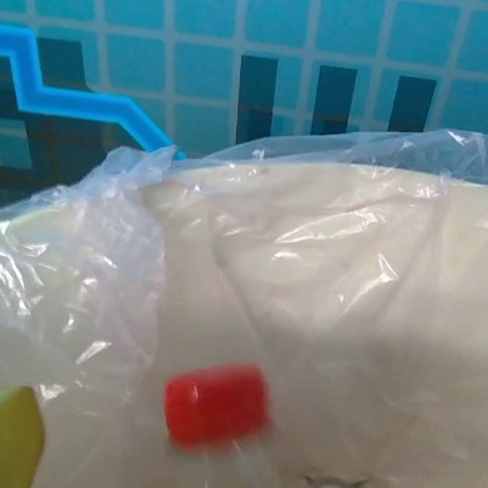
- Which way do you shift the gripper sideways to widen the gap between it and the red cap seen at column 216, row 405?
- right
- Which way, left or right, should the bin seen at column 410, row 279 be dragged across the image to reach the red cap seen at column 216, row 405?
- left
- Which way does the red cap seen at column 216, row 405 have to go in the picture to reach the bin seen at column 410, row 279? Up or down?
- up
- Can you tell me whether moving the gripper 20cm forward would leave its fingertips short of the red cap seen at column 216, row 405? (yes/no)
- no
